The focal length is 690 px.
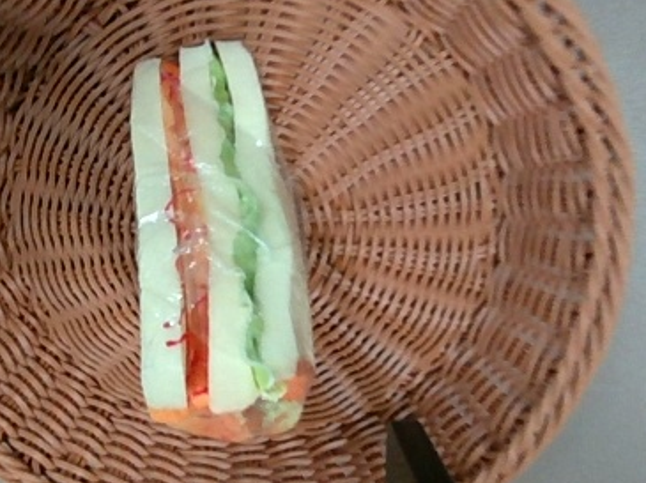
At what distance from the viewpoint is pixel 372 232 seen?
293mm

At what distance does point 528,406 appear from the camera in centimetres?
27.8

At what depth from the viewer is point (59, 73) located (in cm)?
27.8

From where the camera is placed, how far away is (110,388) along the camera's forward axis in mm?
323

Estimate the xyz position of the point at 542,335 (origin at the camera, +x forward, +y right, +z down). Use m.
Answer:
(0.278, 0.085, 0.036)

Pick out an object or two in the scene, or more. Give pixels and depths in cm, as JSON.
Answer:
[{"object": "sandwich", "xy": [218, 239], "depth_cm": 20.6}, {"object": "basket", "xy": [482, 126], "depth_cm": 28.4}]

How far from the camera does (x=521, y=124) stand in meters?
0.267

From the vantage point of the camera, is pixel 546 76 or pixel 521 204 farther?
pixel 521 204

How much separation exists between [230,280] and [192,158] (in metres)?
0.050

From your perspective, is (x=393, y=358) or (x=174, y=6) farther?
(x=393, y=358)

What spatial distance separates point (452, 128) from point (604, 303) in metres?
0.088

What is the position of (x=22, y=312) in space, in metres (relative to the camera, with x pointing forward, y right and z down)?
(0.309, -0.139, 0.033)

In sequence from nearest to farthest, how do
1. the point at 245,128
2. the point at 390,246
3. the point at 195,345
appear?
the point at 195,345 → the point at 245,128 → the point at 390,246

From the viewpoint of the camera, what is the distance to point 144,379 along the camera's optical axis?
0.189 metres

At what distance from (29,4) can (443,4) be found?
0.158 metres

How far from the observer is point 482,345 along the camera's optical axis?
0.303m

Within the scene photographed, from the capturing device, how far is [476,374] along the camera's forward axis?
11.85 inches

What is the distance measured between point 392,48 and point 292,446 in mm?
185
